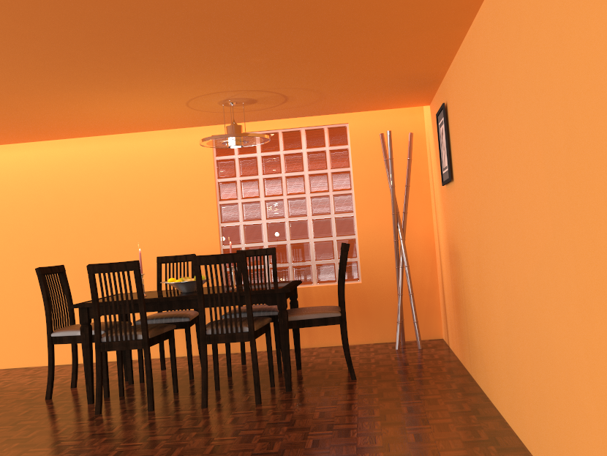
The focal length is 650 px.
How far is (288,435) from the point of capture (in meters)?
2.83

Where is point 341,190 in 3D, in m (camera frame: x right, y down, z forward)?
(0.30, -0.29, 5.04)

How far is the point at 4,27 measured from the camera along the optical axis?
7.96ft

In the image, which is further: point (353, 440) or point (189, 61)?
point (189, 61)

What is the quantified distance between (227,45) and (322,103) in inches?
57.2

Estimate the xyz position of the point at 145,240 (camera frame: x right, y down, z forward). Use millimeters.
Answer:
(-1247, 98, 5171)

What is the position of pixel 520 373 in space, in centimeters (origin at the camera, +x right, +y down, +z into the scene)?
(81, 55, 242)

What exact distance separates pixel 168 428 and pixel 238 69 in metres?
1.78

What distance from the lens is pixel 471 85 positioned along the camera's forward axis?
9.56 feet

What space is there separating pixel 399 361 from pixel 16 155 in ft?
11.3

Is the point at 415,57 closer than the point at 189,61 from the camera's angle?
No

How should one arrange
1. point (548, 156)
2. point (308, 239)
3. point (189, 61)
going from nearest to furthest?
1. point (548, 156)
2. point (189, 61)
3. point (308, 239)

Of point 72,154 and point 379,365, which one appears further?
point 72,154

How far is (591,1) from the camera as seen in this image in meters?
1.41

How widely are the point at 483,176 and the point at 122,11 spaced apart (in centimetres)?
162

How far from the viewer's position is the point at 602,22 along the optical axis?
1.35 metres

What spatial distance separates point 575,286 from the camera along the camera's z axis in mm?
1685

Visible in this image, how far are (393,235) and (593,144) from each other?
3254 millimetres

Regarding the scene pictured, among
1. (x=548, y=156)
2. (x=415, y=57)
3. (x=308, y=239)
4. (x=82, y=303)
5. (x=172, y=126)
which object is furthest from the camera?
(x=308, y=239)

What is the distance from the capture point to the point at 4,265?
527 centimetres

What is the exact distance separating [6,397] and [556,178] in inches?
145

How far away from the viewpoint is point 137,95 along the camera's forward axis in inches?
143

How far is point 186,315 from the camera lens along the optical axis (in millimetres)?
4250
